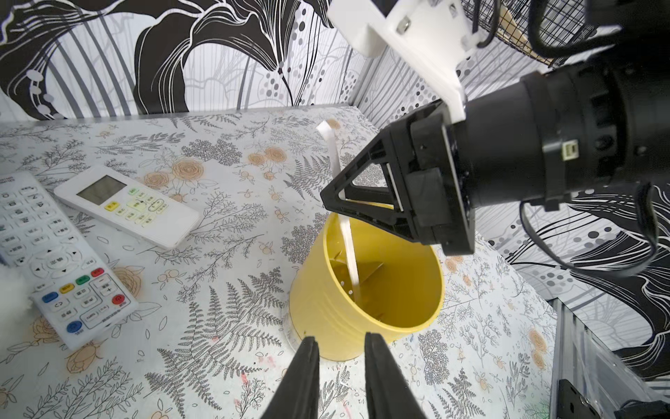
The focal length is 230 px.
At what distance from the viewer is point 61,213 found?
233mm

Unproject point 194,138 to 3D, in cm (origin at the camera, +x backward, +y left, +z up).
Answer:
(-38.2, 23.5, 10.9)

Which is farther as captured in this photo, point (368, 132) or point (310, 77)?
point (368, 132)

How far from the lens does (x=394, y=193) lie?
5.70 inches

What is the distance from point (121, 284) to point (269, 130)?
0.339 metres

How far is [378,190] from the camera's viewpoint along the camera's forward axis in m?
0.183

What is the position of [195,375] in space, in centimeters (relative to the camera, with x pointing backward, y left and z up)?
(-22.1, 13.5, -14.4)

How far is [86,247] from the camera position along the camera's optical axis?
0.226 metres

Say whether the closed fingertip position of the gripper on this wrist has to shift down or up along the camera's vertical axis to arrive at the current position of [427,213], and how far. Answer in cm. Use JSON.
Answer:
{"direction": "up", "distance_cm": 4.9}

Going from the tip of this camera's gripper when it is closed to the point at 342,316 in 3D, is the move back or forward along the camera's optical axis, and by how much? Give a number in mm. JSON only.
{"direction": "forward", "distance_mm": 77}

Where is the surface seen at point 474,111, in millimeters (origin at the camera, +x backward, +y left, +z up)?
(-116, -66, 46)

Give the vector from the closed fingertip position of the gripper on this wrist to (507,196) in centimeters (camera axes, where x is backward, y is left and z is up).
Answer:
(-2.2, -8.3, 5.7)

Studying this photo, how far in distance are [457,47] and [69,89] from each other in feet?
1.546

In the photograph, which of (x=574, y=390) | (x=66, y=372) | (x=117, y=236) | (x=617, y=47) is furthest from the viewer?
(x=574, y=390)

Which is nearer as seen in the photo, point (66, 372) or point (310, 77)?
point (66, 372)

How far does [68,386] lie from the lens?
18.6 centimetres

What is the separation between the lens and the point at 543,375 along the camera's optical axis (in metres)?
0.404

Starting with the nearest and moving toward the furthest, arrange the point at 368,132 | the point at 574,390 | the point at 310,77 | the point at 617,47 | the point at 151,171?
1. the point at 617,47
2. the point at 151,171
3. the point at 574,390
4. the point at 310,77
5. the point at 368,132

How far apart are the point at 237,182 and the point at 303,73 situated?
329mm

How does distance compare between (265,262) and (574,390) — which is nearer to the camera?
(265,262)

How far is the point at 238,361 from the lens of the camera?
0.240 meters

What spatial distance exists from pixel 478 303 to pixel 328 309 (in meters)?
0.384

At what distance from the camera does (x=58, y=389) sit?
184 mm

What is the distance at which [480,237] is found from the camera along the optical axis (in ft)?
1.913

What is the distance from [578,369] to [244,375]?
0.605 m

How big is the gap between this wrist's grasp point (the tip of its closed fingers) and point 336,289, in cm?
7.0

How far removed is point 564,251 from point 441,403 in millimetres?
468
